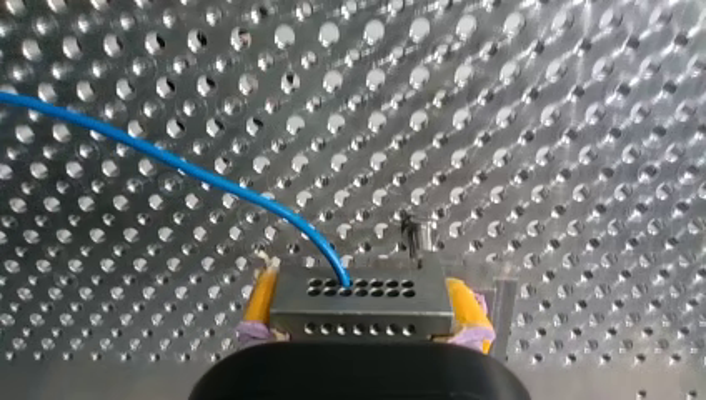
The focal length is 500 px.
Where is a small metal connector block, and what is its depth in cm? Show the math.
Position in the image: (393, 309)
Endpoints: (273, 300), (448, 300)
Span in pixels = 448 - 273 = 175 px
Physical span ~ 4.5 cm
Depth = focal length * physical span / span in pixels = 500 * 4.5 / 175 = 12.9 cm
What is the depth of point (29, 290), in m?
0.310
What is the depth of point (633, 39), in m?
0.215
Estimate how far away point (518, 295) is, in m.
0.283
